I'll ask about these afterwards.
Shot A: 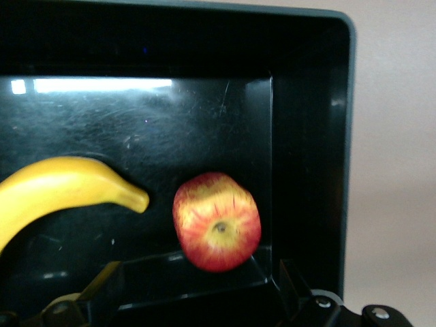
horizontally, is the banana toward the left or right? left
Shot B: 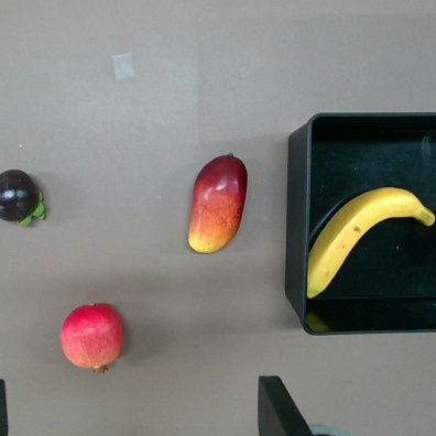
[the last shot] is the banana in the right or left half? right
